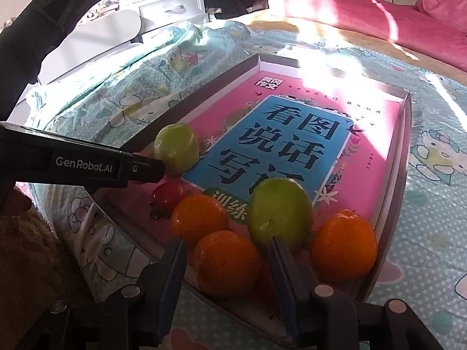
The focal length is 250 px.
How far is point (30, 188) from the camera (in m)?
0.298
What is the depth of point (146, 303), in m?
0.074
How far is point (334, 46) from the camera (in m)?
0.435
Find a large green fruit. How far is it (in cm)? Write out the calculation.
Position in the image: (278, 208)
Edge pixels: (247, 213), (312, 215)
Apparent span = √((312 − 247)² + (215 − 213)²) = 65 px
Actual span ≈ 4.0 cm
Depth = focal length × actual span ÷ apparent span = 250 × 4.0 ÷ 65 = 15.4 cm
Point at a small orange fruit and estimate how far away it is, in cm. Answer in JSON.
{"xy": [342, 249], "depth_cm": 12.4}
